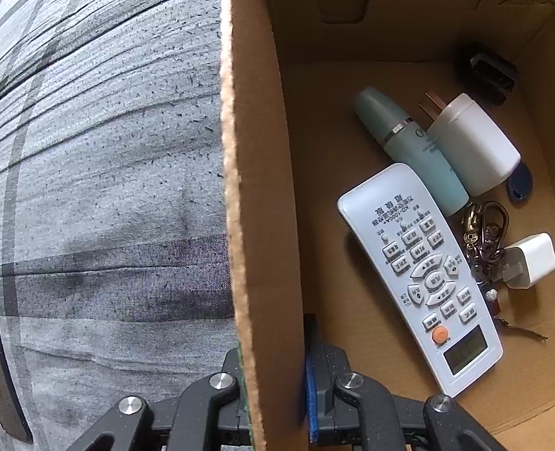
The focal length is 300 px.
In the depth comparison of the spot at pixel 272,98 and the spot at pixel 203,249, the closer one is the spot at pixel 272,98.
Of the two, the spot at pixel 144,117 and the spot at pixel 404,224, the farther is the spot at pixel 144,117.
Between the spot at pixel 335,358 and the spot at pixel 321,176, the one that lies farther from the camera is the spot at pixel 321,176.
Relative to the camera, the spot at pixel 463,56 sits at a depth of 0.149 m.
